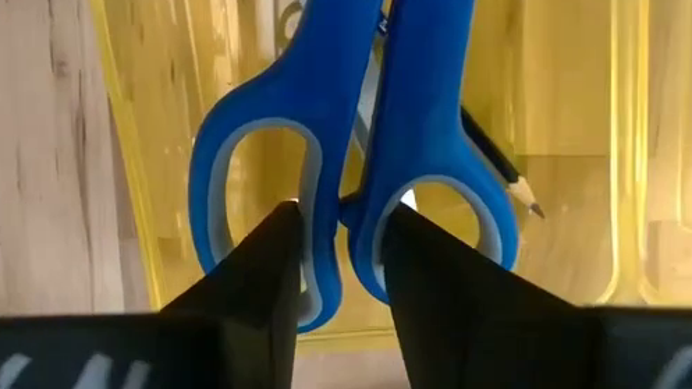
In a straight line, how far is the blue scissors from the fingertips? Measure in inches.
1.4 inches

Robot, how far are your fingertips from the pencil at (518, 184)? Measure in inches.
2.6 inches

